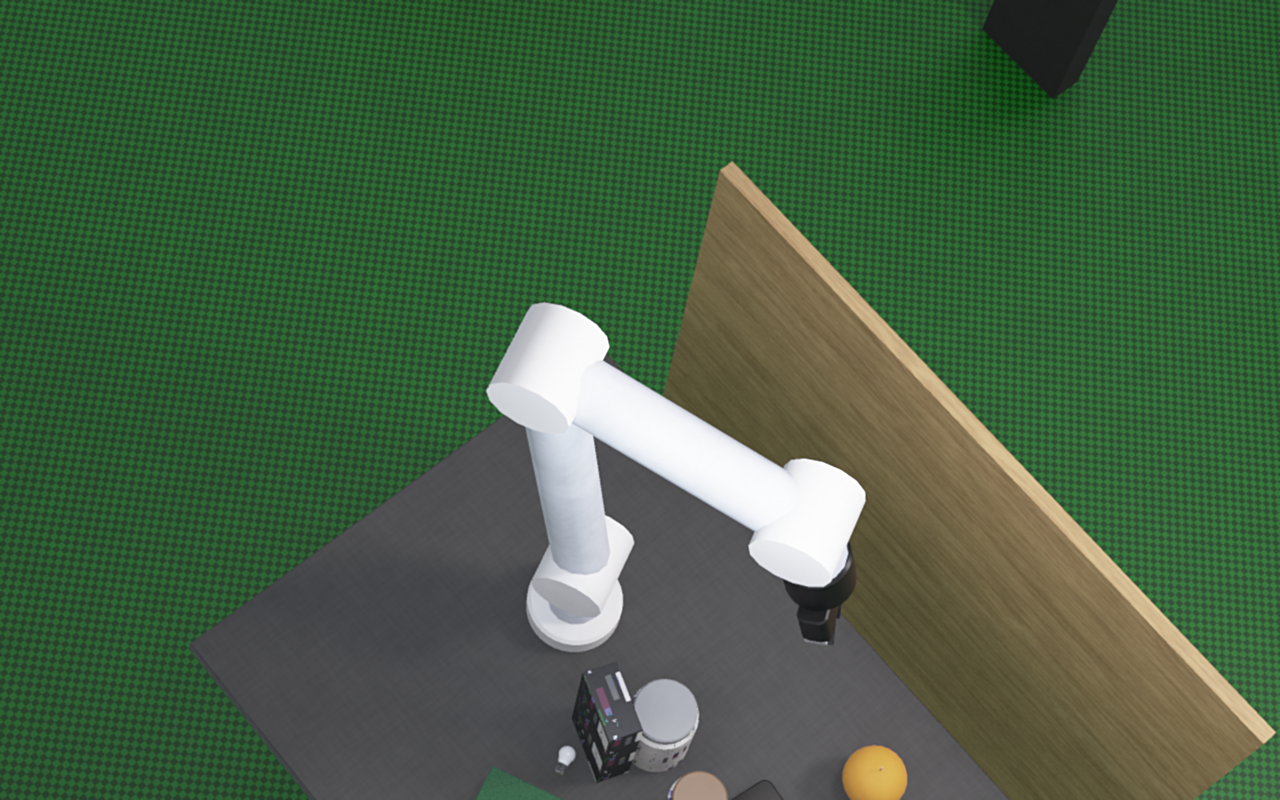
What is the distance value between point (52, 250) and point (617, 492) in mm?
1415

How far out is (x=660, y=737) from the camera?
101.00 inches

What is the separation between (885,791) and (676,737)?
0.846 ft

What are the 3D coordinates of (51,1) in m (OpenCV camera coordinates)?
(-1.027, -0.695, 3.999)

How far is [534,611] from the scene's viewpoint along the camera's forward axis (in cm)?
270.5

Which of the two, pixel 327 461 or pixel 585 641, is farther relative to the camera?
pixel 327 461

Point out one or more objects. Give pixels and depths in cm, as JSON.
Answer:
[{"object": "bulb", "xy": [564, 759], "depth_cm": 265.4}]

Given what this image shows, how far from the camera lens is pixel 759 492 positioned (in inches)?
86.81

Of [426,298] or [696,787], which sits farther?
[426,298]

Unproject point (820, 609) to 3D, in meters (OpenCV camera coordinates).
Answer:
(0.184, 0.213, 2.333)

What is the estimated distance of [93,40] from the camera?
3975 mm

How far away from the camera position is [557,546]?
250.3cm

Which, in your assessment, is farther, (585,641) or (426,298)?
(426,298)

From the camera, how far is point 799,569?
2.230 metres

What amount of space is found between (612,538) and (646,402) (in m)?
0.423

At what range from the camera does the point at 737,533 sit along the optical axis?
9.213 feet

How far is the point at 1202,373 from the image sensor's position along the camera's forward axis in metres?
3.914

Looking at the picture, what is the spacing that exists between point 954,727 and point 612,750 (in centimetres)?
79.8
